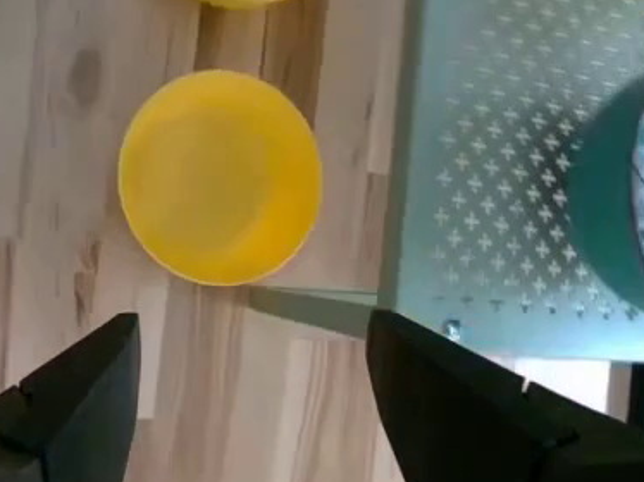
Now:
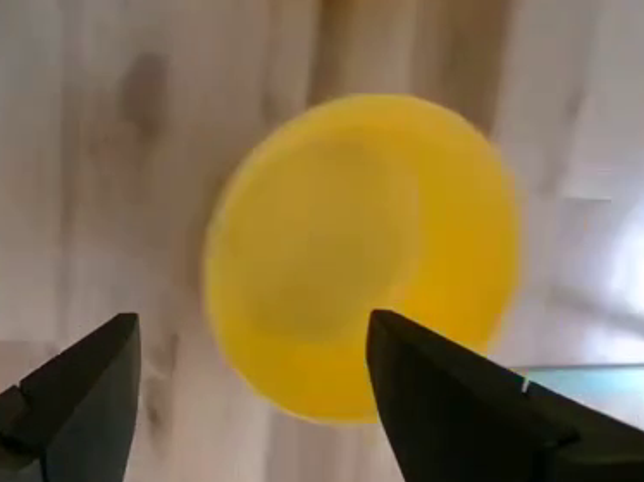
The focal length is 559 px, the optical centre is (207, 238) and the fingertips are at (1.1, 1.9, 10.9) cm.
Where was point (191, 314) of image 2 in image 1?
[109, 228]
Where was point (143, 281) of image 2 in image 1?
[76, 203]
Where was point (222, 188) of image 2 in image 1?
[127, 129]
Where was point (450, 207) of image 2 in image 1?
[281, 159]
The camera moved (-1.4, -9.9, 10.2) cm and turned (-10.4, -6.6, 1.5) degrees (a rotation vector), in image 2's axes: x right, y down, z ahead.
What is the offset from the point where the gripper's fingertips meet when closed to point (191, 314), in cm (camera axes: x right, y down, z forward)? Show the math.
Match in image 1: (109, 228)
Lens distortion: small
With the camera's turn undone = (109, 228) rotated by (10.4, 6.6, -1.5) degrees = (172, 128)
Parallax in y = 128 - 314 = -186 px
Pixels from centre = 128 - 238 = -110 px
Depth = (focal length · move down - pixels from centre · move ahead) / parallax = (559 · (-9.9) - (-110) · 10.2) / (-186) = (-5534.1 - (-1122)) / (-186) = -4412.1 / (-186) = 23.7 cm
Right of the camera = (x - centre x) · depth / focal length = (191 - 207) · 23.7 / 559 = -0.7 cm
Down from the camera = (y - centre y) · depth / focal length = (314 - 238) · 23.7 / 559 = 3.2 cm
Offset = (right, down, depth) - fingertips = (-0.7, 3.2, 23.7) - (1.1, 1.9, 10.9) = (-1.8, 1.3, 12.8) cm
Between the fingers? no
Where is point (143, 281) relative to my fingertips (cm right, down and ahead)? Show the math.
Match in image 1: (76, 203)
Lens distortion: small
With the camera's turn undone = (76, 203) rotated by (10.4, 6.6, -1.5) degrees = (138, 103)
Parallax in y = 103 - 281 = -178 px
Pixels from centre = 103 - 238 = -135 px
Depth = (focal length · move down - pixels from centre · move ahead) / parallax = (559 · (-9.9) - (-135) · 10.2) / (-178) = (-5534.1 - (-1377)) / (-178) = -4157.1 / (-178) = 23.4 cm
Right of the camera = (x - centre x) · depth / focal length = (143 - 207) · 23.4 / 559 = -2.7 cm
Down from the camera = (y - centre y) · depth / focal length = (281 - 238) · 23.4 / 559 = 1.8 cm
Offset = (right, down, depth) - fingertips = (-2.7, 1.8, 23.4) - (1.1, 1.9, 10.9) = (-3.8, -0.1, 12.5) cm
Between the fingers? no
